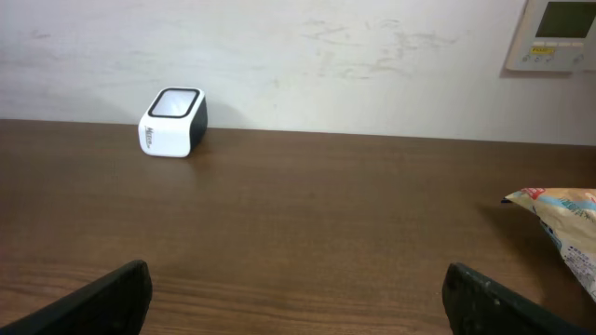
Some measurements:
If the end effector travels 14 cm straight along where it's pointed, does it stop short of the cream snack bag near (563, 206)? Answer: yes
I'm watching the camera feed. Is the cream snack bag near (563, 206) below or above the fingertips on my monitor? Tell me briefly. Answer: The cream snack bag near (563, 206) appears above the fingertips in the 2D image.
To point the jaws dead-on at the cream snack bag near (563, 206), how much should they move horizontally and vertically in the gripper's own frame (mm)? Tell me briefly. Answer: You'd move 270 mm right and 91 mm down.
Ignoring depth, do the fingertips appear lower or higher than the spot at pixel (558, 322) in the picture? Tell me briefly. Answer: In the picture, the fingertips appear higher than the spot at pixel (558, 322).
